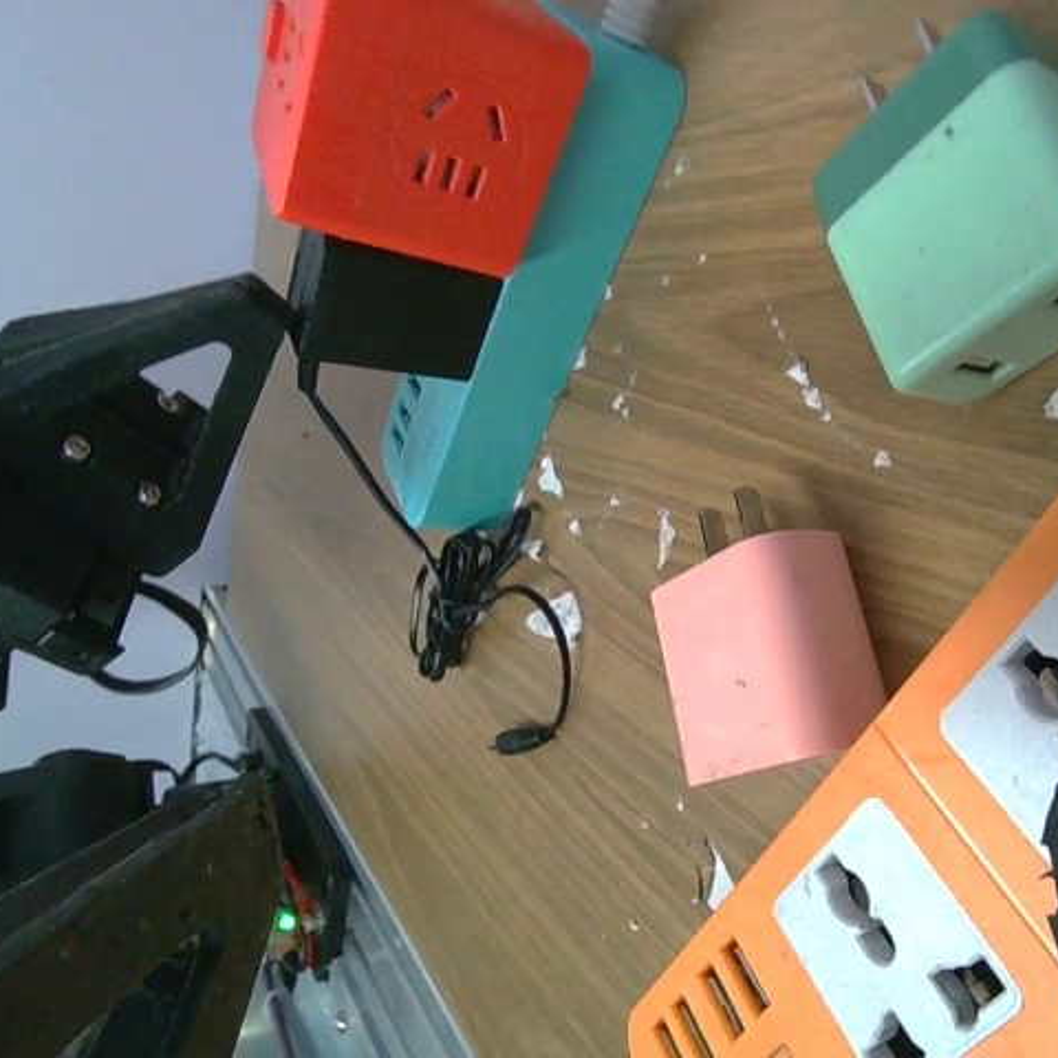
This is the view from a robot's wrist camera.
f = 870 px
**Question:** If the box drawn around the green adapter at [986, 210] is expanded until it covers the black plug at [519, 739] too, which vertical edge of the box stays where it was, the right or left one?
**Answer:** right

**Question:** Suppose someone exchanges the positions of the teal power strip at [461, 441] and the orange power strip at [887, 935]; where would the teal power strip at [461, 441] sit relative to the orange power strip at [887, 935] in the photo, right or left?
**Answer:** right

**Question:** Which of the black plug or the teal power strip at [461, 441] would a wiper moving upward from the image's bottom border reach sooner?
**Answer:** the black plug

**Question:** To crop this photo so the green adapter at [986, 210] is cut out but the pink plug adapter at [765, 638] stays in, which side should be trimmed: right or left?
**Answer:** right

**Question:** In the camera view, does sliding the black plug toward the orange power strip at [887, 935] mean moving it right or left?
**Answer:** right

